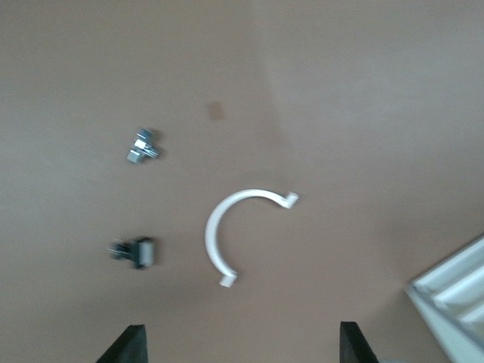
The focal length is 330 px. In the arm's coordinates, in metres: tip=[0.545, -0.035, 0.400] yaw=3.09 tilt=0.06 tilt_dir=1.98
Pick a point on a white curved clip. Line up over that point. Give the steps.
White curved clip: at (288, 202)
Spot straight below the gripper: (253, 208)
Gap right in the image ≈ 0.059 m
Gap up in the image ≈ 0.013 m
Image right, in the arm's axes = (cos(yaw), sin(yaw)) = (cos(3.09), sin(3.09)) = (-0.999, 0.052)
Image up, in the arm's axes = (-sin(yaw), cos(yaw)) = (-0.052, -0.999)
Move = gap right × image right + gap up × image up = 0.059 × (-0.999, 0.052) + 0.013 × (-0.052, -0.999) = (-0.060, -0.010) m
New position = tip + move = (0.545, -0.035) + (-0.060, -0.010) = (0.485, -0.045) m
Distance to move = √((-0.060)² + (-0.010)²) = 0.061 m
Lined up before moving (within 0.02 m)? 0.061 ≥ 0.02, so no
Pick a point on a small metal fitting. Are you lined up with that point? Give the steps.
Small metal fitting: at (142, 149)
Spot straight below the gripper: (253, 208)
Gap right in the image ≈ -0.179 m
Gap up in the image ≈ 0.103 m
Image right, in the arm's axes = (cos(yaw), sin(yaw)) = (cos(3.09), sin(3.09)) = (-0.999, 0.052)
Image up, in the arm's axes = (-sin(yaw), cos(yaw)) = (-0.052, -0.999)
Move = gap right × image right + gap up × image up = -0.179 × (-0.999, 0.052) + 0.103 × (-0.052, -0.999) = (0.173, -0.112) m
New position = tip + move = (0.545, -0.035) + (0.173, -0.112) = (0.718, -0.147) m
Distance to move = √(0.173² + (-0.112)²) = 0.206 m
Lined up (within 0.02 m)? 0.206 ≥ 0.02, so no
